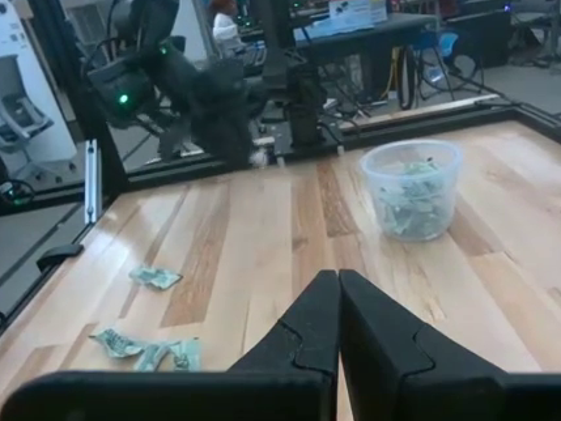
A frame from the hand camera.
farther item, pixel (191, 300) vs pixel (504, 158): pixel (504, 158)
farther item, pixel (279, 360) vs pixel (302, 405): pixel (279, 360)
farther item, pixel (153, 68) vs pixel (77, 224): pixel (77, 224)
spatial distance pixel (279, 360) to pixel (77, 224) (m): 0.74
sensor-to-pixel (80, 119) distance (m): 0.73
